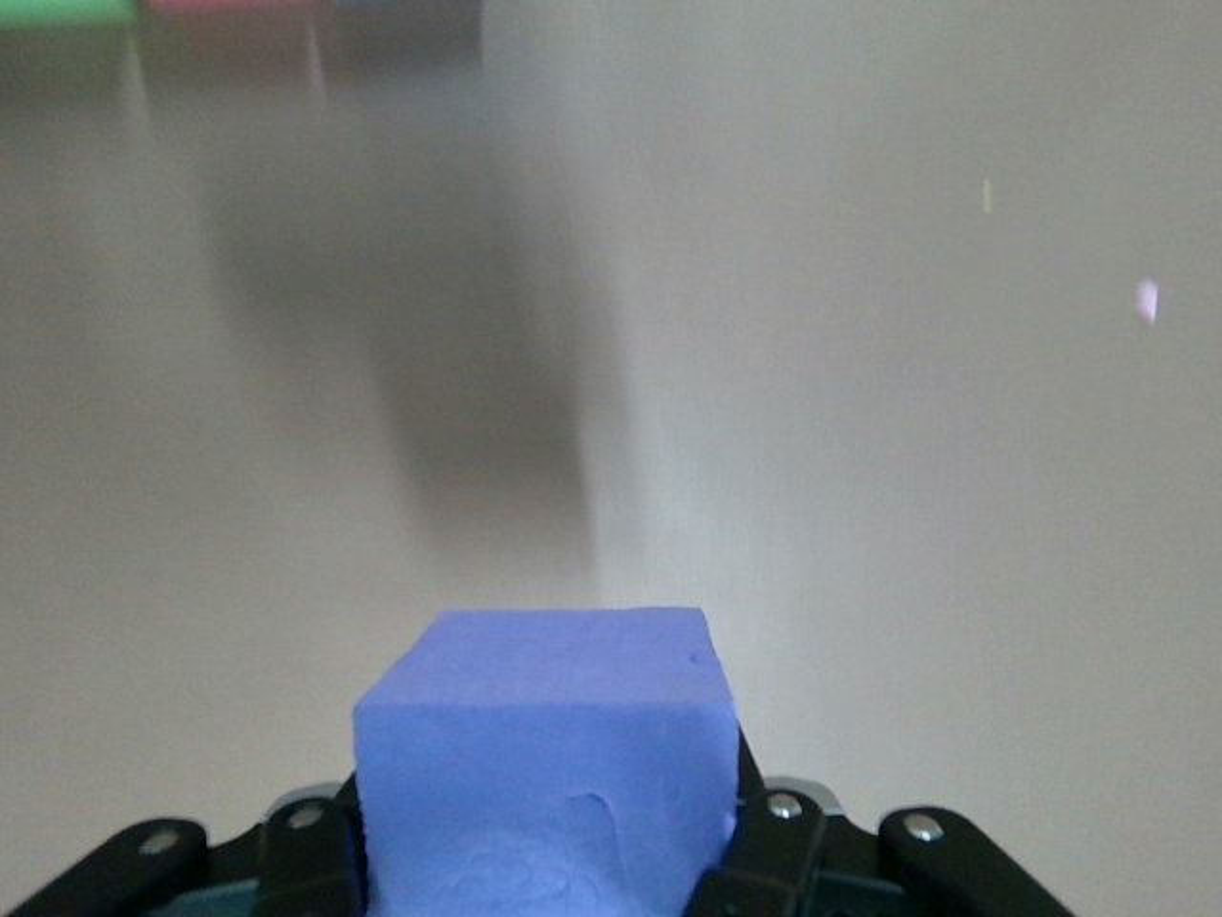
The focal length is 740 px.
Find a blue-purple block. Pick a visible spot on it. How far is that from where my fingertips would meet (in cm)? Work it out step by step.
Where the fingertips would meet: at (567, 730), depth ≈ 16.4 cm
Blue-purple block: at (548, 753), depth ≈ 11.7 cm
Forward = object depth − fingertip depth = 11.7 − 16.4 = -4.7 cm
Right of the fingertips ≈ 0.0 cm
Down from the fingertips ≈ -1.3 cm
Distance = √(forward² + right² + down²) = √((-4.7)² + 0.0² + (-1.3)²) = 4.9 cm
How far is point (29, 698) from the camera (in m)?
0.294
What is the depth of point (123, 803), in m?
0.301
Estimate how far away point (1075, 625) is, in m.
0.319
